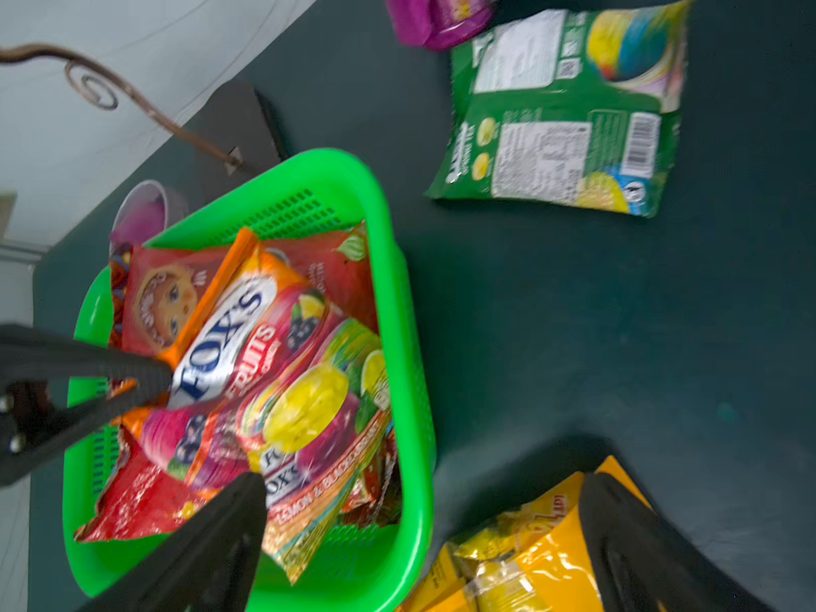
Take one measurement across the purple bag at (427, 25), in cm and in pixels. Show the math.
Physical size ≈ 7.8 cm
Opposite edges: (393, 25), (485, 25)
Apparent size = 485 - 393 = 92 px
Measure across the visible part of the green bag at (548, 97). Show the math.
Physical size ≈ 15.5 cm
Opposite edges: (453, 89), (678, 109)
Apparent size = sqrt((678 - 453)^2 + (109 - 89)^2) = 226 px
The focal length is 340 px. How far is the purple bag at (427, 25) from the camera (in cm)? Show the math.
Depth = focal length * physical size / apparent size = 340 * 7.8 / 92 = 28.8 cm
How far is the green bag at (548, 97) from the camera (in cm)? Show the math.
Depth = focal length * physical size / apparent size = 340 * 15.5 / 226 = 23.3 cm
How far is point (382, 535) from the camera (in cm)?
21.7
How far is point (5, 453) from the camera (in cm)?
15.9
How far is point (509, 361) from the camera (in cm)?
25.4
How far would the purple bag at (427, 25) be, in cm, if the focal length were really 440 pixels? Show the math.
Depth = focal length * physical size / apparent size = 440 * 7.8 / 92 = 37.3 cm
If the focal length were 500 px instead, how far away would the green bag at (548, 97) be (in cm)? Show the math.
Depth = focal length * physical size / apparent size = 500 * 15.5 / 226 = 34.3 cm
